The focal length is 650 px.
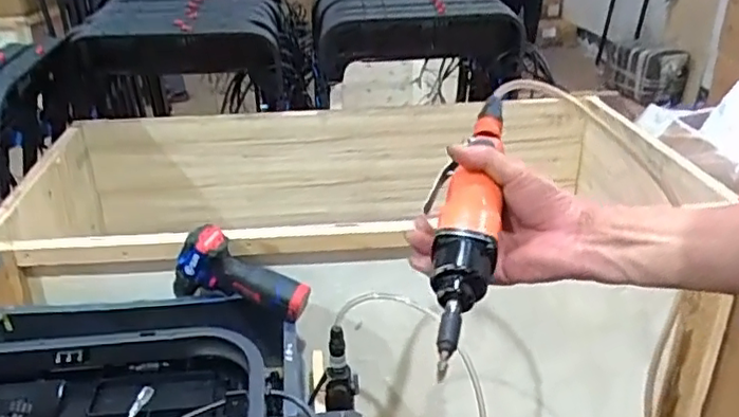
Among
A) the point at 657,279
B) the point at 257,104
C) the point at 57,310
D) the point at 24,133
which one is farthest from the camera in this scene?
the point at 257,104

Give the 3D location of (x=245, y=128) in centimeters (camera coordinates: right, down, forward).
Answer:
(-29.9, -19.3, 155.8)

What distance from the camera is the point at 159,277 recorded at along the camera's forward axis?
104.2cm

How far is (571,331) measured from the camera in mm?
1206

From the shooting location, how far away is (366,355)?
1.170 metres

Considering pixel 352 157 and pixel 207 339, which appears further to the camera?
pixel 352 157

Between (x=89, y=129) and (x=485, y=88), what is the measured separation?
1.013 meters

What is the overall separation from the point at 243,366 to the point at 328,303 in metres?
0.423

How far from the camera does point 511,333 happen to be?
1174mm

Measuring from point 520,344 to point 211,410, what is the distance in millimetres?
713

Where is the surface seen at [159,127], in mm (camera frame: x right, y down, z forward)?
(-499, -192, 1525)

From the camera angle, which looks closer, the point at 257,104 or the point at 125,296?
the point at 125,296

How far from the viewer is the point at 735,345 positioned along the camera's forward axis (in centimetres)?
118.0

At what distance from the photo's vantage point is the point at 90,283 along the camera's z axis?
1.028 m

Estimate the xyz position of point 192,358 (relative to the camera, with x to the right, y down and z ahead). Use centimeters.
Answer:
(-18.7, 15.9, 68.6)

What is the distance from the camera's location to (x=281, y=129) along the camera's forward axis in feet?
5.193

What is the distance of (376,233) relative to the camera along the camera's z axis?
1.023m

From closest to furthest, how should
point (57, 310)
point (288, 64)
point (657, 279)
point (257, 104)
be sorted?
point (657, 279) → point (57, 310) → point (288, 64) → point (257, 104)

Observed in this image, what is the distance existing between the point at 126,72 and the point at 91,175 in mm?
314

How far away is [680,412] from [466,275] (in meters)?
1.072

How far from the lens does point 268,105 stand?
1845mm

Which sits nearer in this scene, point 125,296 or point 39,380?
point 39,380

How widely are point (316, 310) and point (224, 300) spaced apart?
17.1cm
